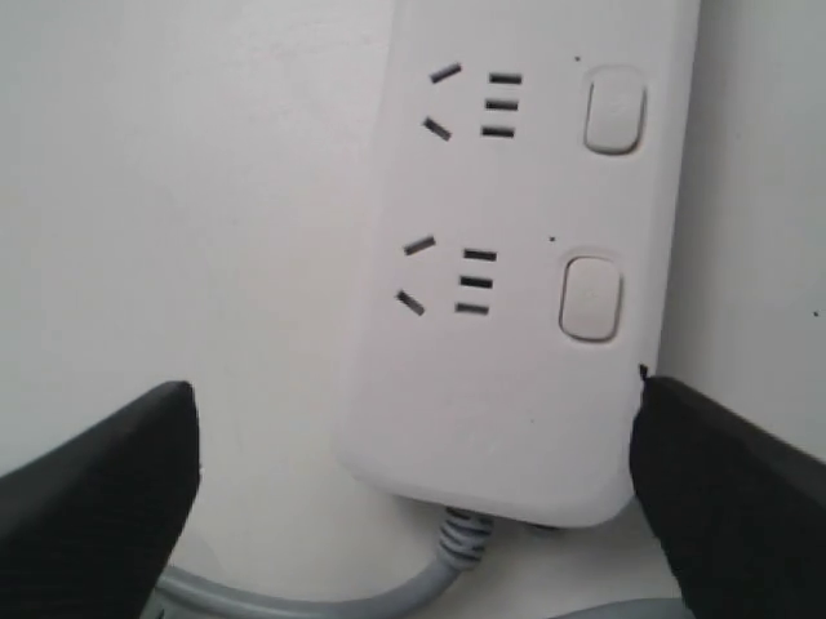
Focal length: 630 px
TCP to the power strip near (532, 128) along tool axis ... 4.4 cm
Vertical direction from the gripper axis to the power strip in wrist view ... up
the power strip offset from gripper (L/R) ... right by 2.5 cm
